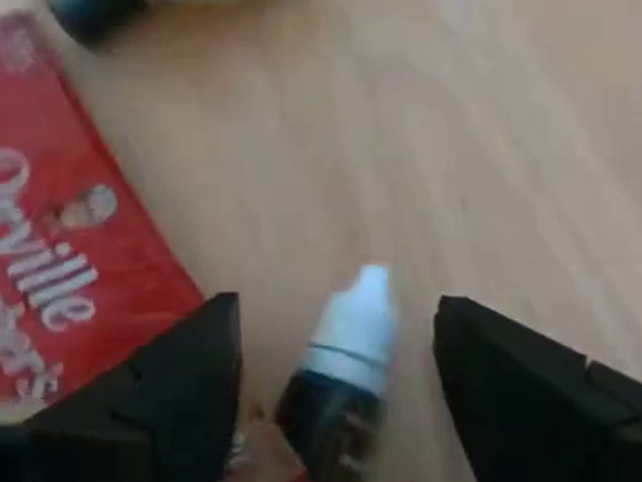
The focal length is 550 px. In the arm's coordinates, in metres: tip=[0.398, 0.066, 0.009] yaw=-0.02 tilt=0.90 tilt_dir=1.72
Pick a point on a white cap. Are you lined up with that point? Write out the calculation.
White cap: pixel (341, 356)
Spot straight below the gripper: (336, 317)
Offset right in the image ~ 0.000 m
Offset up in the image ~ -0.009 m
Image right, in the arm's axes = (cos(yaw), sin(yaw)) = (cos(-0.02), sin(-0.02)) = (1.000, -0.020)
Image up, in the arm's axes = (-sin(yaw), cos(yaw)) = (0.020, 1.000)
Move = offset right * image right + offset up * image up = 0.000 * (1.000, -0.020) + (-0.009) * (0.020, 1.000) = (0.000, -0.009) m
Target = tip + move = (0.398, 0.066) + (0.000, -0.009) = (0.398, 0.057) m
Distance to move = sqrt(0.000**2 + (-0.009)**2) = 0.009 m
Lined up (within 0.02 m)? 0.009 < 0.02, so yes
